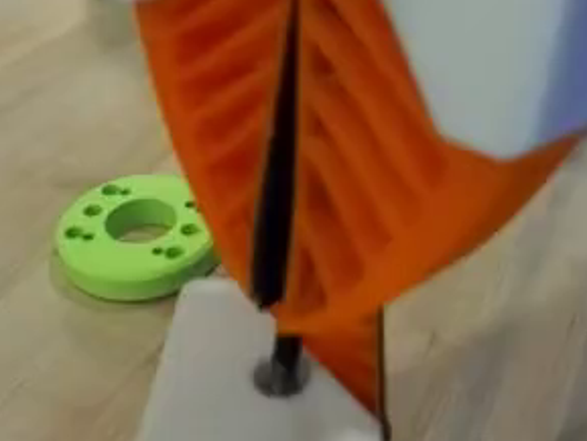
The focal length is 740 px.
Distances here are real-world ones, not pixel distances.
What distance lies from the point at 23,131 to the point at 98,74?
0.289 feet

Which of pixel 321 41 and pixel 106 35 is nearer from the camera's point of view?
pixel 321 41

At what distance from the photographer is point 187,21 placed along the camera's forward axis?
0.143 meters

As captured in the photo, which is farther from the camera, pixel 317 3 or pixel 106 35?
pixel 106 35

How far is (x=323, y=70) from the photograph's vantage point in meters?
0.123

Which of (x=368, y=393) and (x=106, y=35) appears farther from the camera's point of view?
(x=106, y=35)

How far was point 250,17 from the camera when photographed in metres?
0.135

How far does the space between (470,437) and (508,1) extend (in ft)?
0.912

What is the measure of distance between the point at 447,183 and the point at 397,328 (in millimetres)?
279

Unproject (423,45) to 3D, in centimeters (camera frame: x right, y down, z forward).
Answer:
(1.7, -2.3, 9.6)

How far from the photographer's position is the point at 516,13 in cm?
8.5

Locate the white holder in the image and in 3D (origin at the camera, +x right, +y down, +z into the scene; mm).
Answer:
[222,433], at (-11, 35, 124)

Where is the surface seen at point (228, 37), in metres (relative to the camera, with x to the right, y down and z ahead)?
(-0.012, -0.034, 0.140)

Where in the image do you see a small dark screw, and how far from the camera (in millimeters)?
(277, 372), 131 millimeters

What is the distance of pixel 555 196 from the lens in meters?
0.463

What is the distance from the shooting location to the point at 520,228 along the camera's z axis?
1.440 ft

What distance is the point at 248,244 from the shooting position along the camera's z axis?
15.0cm

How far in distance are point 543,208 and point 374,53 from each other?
1.220ft

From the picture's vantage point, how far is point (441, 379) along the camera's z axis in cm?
35.3
